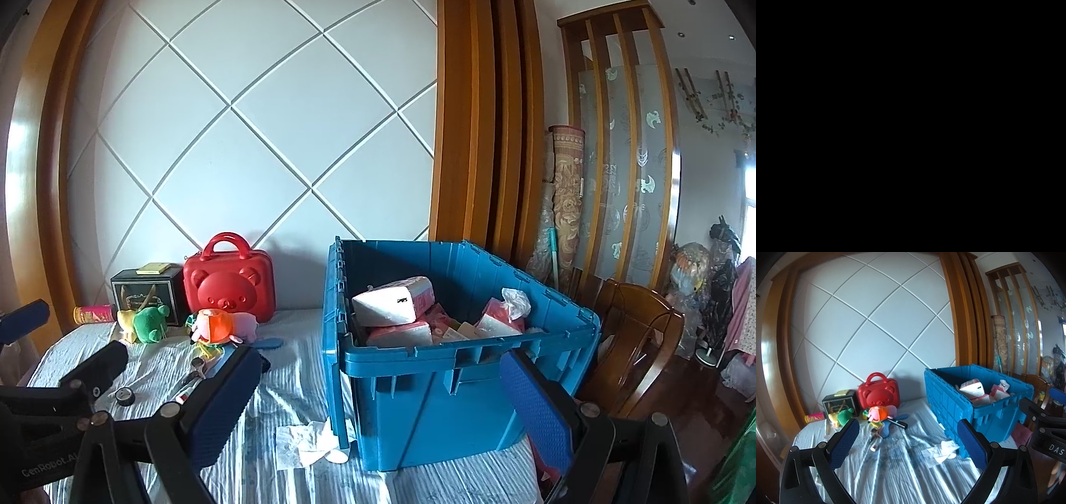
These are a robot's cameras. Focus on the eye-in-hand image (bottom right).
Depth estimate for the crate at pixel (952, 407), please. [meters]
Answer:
0.393 meters
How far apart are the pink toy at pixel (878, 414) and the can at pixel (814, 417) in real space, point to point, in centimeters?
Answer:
62.4 centimeters
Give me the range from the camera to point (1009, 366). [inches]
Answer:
45.9 inches
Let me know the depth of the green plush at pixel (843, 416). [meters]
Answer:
0.697 meters
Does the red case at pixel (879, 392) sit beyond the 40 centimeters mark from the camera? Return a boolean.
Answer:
True
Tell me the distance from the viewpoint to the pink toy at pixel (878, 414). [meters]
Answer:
0.665 meters
